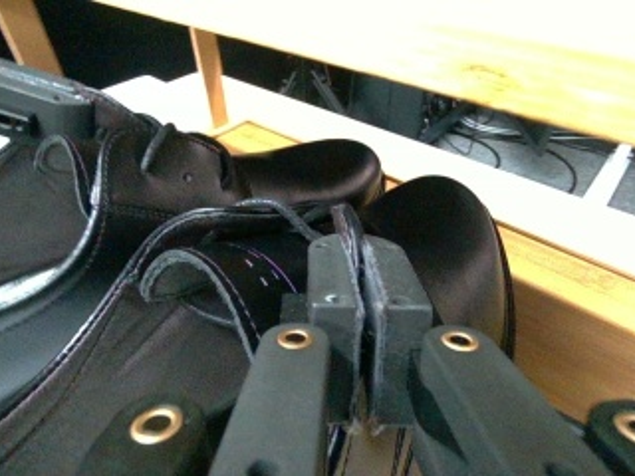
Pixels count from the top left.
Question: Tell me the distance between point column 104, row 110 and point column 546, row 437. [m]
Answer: approximately 0.176 meters

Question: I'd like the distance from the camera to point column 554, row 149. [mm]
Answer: approximately 1890 millimeters

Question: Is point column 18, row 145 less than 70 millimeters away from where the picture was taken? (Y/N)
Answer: N

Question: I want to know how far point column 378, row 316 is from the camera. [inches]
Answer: approximately 2.9 inches

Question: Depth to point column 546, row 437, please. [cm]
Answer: approximately 5.1 centimeters

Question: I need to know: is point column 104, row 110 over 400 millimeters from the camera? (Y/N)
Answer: N

